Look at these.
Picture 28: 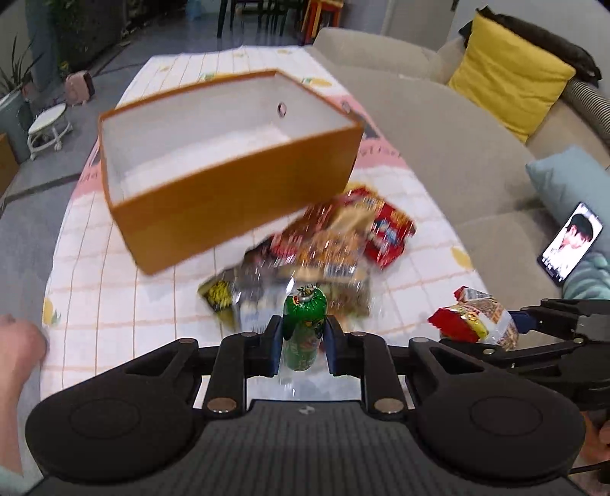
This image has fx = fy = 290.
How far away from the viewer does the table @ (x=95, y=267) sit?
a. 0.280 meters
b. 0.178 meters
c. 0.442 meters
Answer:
a
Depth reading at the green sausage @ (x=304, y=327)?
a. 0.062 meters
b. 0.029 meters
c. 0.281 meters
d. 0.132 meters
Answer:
d
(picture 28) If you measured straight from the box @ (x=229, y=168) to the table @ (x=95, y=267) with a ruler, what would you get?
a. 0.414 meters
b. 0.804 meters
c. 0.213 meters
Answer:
c
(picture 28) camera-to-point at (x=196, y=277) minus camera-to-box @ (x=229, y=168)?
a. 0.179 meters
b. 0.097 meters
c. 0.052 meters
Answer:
c
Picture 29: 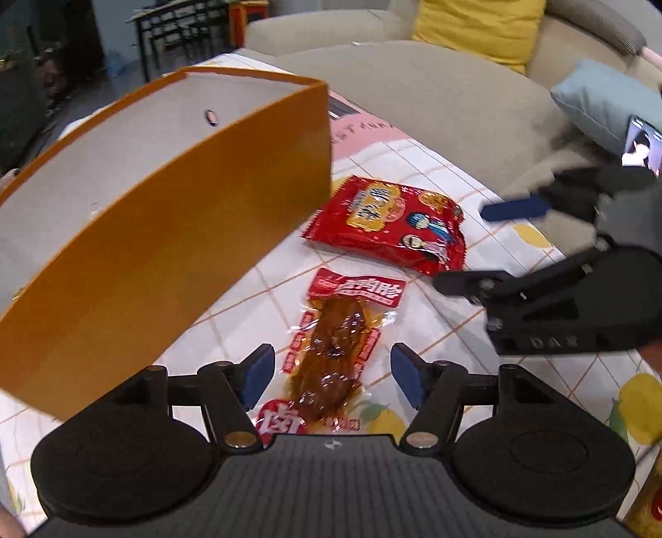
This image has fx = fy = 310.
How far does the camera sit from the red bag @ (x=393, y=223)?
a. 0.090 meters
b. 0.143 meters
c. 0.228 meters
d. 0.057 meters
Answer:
c
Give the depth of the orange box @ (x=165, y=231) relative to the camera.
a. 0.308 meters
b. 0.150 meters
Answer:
b
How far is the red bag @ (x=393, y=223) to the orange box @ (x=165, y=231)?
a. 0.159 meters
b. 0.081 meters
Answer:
a
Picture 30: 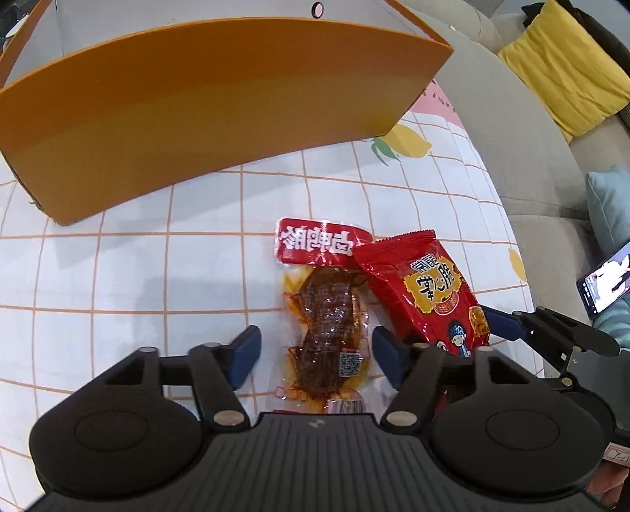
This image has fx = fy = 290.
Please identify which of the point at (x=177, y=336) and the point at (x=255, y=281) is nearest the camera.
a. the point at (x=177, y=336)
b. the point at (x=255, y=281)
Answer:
a
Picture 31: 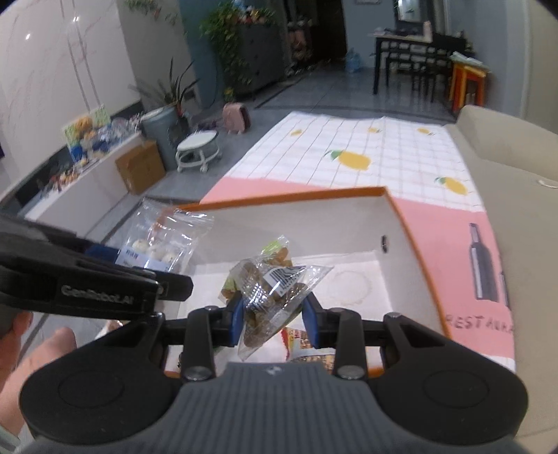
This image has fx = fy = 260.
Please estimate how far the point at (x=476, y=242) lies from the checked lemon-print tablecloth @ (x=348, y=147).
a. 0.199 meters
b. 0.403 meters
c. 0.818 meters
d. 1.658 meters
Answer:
b
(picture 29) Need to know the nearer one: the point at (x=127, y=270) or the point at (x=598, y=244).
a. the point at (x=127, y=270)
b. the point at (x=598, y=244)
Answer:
b
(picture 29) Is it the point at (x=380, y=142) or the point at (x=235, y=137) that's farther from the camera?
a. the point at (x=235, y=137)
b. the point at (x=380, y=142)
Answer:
b
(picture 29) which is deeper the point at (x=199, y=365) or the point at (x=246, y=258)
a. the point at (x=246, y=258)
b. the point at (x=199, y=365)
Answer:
a
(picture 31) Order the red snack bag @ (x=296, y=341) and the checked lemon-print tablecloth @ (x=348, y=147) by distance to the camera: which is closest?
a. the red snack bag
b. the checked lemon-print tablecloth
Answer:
a
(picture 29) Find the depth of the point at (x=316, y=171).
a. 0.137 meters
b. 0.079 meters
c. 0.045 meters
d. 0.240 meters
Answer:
d
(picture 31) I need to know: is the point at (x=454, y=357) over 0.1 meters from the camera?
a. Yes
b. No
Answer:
b
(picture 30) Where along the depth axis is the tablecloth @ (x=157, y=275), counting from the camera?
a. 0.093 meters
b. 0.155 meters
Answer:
b
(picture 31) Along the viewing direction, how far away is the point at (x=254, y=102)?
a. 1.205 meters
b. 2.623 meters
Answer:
b
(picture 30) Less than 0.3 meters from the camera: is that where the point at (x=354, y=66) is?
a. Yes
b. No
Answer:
a
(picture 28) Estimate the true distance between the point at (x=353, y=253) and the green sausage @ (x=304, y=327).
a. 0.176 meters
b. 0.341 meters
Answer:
a
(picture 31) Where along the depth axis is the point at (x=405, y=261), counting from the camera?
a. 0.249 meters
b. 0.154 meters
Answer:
a
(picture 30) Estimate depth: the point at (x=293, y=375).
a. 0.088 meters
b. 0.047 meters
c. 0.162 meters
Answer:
c
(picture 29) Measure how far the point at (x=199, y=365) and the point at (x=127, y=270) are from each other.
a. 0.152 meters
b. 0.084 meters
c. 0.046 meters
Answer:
b
